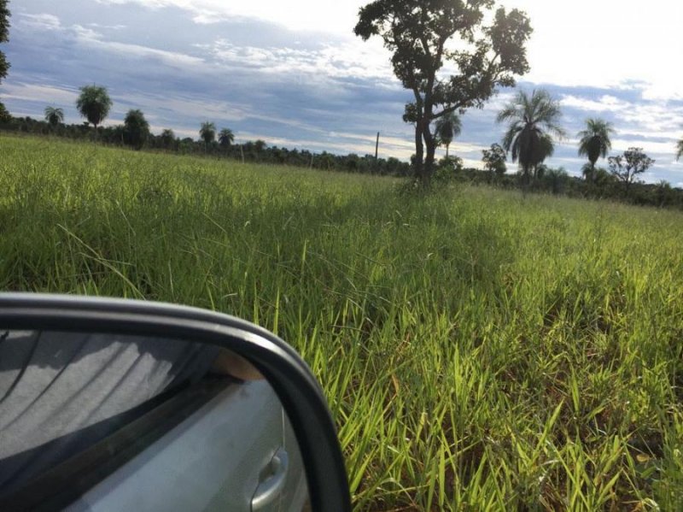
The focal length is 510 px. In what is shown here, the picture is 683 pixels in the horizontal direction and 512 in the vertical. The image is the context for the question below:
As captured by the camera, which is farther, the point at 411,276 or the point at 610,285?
the point at 610,285

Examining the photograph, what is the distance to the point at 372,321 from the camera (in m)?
2.96

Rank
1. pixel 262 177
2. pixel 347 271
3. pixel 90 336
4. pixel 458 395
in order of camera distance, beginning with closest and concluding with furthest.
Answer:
pixel 90 336 → pixel 458 395 → pixel 347 271 → pixel 262 177

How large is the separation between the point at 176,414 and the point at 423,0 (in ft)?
60.7

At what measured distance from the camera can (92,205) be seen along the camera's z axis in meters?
4.12

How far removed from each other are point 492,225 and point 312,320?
14.6ft

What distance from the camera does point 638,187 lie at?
207 ft

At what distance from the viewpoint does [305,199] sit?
6.46 meters

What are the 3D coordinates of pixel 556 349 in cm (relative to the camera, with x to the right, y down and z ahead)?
(129, 56, 306)

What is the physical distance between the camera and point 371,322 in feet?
8.97

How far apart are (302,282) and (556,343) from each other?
1582 millimetres

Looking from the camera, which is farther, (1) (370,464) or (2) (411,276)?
(2) (411,276)

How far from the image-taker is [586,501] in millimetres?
1646

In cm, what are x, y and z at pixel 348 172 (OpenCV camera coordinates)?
(29, -335, 2041)

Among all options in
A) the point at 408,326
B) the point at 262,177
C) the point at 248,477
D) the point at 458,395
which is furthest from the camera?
the point at 262,177

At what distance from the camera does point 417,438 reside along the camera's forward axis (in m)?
1.83

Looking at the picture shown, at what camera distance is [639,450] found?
221 centimetres

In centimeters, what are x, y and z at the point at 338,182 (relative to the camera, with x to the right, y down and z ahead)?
(-7, -172, 1194)

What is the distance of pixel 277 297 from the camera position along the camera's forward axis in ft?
7.53

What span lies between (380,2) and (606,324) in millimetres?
16645

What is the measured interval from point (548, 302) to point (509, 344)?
4.12 ft

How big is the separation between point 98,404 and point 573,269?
443cm

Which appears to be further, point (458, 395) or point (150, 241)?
point (150, 241)
